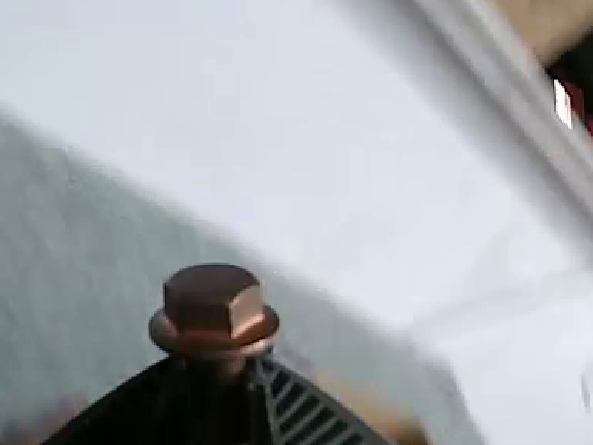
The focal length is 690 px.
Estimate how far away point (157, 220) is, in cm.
46.7
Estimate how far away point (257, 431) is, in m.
0.111
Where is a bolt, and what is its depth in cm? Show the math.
Pixel: (213, 308)
Endpoints: (164, 295), (275, 337)
Size in pixels = √((275 - 164)² + (337 - 295)²) = 119 px
Physical size ≈ 2.1 cm
Distance from the camera = focal length × physical size / size in pixels = 690 × 2.1 / 119 = 12.2 cm
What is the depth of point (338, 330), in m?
0.592
